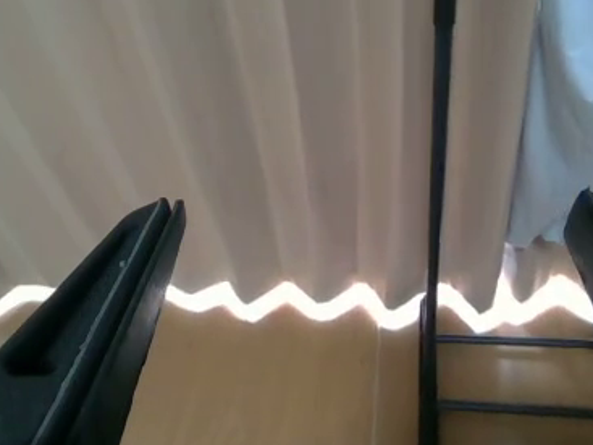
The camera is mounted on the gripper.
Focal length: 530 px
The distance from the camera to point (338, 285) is 132 centimeters.
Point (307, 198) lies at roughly 109 centimeters from the camera.
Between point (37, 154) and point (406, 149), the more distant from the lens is point (37, 154).
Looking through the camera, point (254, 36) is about 90 centimeters away.
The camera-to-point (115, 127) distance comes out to 108 centimeters.
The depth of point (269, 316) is 136 centimeters.
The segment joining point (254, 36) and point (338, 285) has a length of 65 centimeters.
